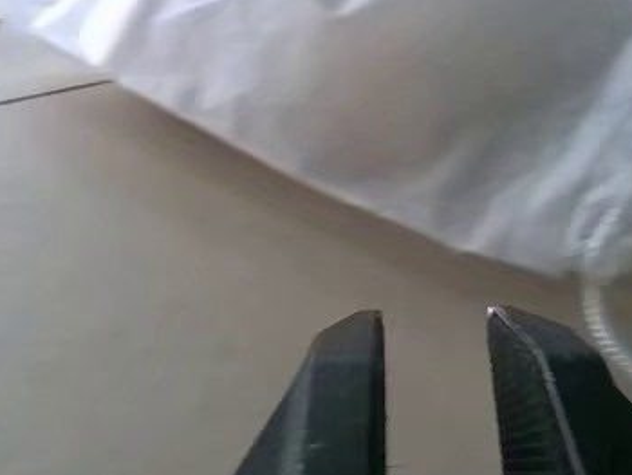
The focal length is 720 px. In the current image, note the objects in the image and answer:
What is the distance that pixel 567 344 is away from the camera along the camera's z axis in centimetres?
7.6

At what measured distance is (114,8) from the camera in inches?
7.73

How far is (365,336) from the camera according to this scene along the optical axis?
0.079 meters

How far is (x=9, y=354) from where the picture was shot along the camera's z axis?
0.517ft

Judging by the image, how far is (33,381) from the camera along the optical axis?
0.151m

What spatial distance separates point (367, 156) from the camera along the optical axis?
17.8 cm

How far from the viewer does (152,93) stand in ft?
0.638

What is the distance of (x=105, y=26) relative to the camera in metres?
0.199

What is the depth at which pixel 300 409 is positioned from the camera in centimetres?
6.9
